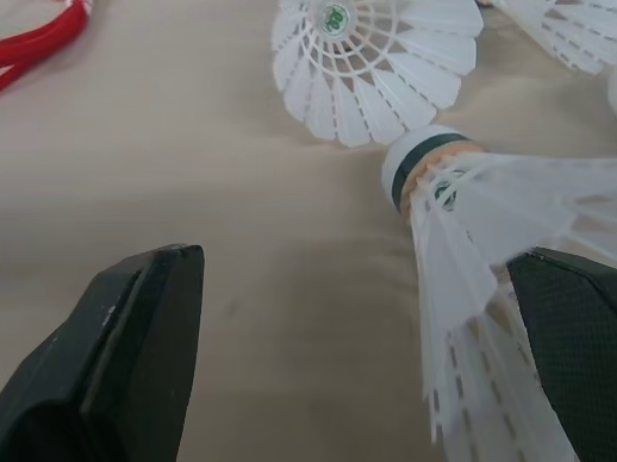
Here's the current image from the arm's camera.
Q1. How far away from the viewer does the spot at (325,49) sit? [centimeters] Leave out the unit.
A1. 14.9

Q2. Could you check which is nearer to the camera, the spot at (484,156) or the spot at (341,107)?
A2. spot at (484,156)

Q3. How much farther from the camera is the spot at (385,151) than the spot at (597,332)? [centimeters] Leave out the unit.
A3. 8.1

Q4. I want to know how far the spot at (375,426) is from the camera. [centimeters] Leave out the unit.
A4. 9.6

Q5. Camera-to-spot at (0,7) range? [centimeters] Leave out the unit.
A5. 30.3

